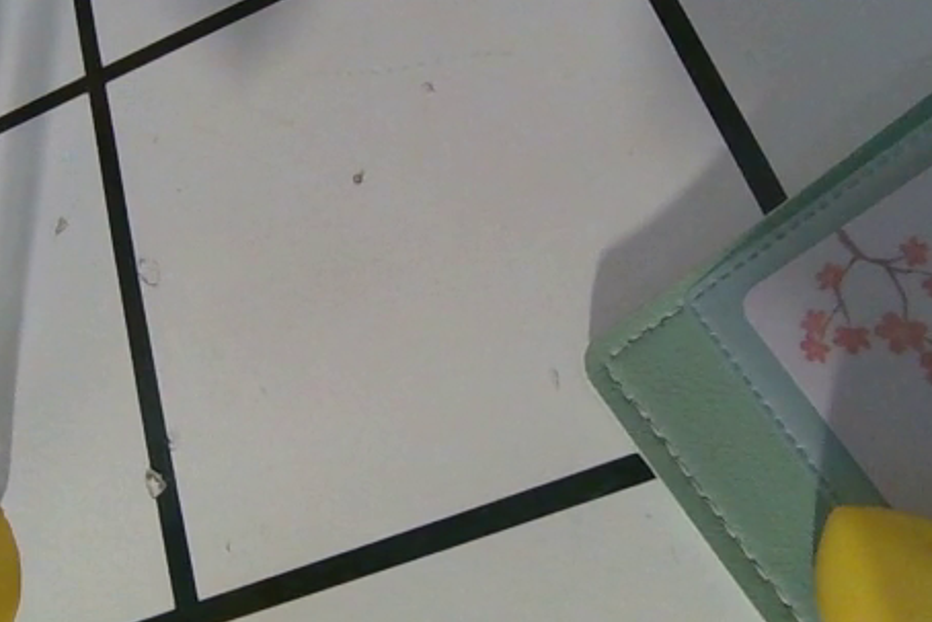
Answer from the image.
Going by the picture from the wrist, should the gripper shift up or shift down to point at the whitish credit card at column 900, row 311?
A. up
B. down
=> A. up
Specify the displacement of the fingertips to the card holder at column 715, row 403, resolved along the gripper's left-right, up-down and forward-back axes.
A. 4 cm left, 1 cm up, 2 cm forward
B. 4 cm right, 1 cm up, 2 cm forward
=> B. 4 cm right, 1 cm up, 2 cm forward
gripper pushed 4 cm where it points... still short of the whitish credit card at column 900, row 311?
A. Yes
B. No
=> B. No
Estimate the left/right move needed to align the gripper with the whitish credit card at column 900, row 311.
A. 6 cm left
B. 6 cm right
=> B. 6 cm right
